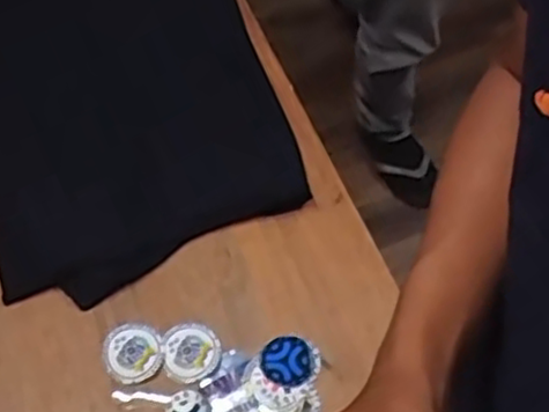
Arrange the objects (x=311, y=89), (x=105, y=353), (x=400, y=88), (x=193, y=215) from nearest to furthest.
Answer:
(x=105, y=353)
(x=193, y=215)
(x=400, y=88)
(x=311, y=89)

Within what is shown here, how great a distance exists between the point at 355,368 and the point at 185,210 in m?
0.338

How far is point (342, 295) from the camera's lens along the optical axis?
2.625ft

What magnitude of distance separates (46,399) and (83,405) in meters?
0.039

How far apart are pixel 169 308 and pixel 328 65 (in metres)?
1.210

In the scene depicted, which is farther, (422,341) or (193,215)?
(193,215)

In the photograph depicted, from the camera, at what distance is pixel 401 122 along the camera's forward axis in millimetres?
1688

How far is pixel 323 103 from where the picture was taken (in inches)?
72.14

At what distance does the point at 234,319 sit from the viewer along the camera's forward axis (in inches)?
31.20

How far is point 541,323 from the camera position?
0.422m

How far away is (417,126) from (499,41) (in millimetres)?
317

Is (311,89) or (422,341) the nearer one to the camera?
(422,341)

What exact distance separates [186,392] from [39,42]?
50.0 centimetres

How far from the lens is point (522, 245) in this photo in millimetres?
424

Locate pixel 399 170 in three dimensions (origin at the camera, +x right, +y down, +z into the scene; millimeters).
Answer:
(284, -80, 1762)

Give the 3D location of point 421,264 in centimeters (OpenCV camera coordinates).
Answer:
(8.3, 3.3, 43.9)

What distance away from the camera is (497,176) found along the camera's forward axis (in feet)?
1.487

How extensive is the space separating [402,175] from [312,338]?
3.357ft

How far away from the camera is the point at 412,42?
1351 millimetres

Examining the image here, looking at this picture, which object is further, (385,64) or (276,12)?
(276,12)

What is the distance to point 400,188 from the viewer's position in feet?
5.623

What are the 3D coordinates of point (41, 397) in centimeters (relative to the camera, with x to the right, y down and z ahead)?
(-23.1, 18.9, 76.9)

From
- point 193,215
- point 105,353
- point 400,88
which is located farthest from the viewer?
point 400,88
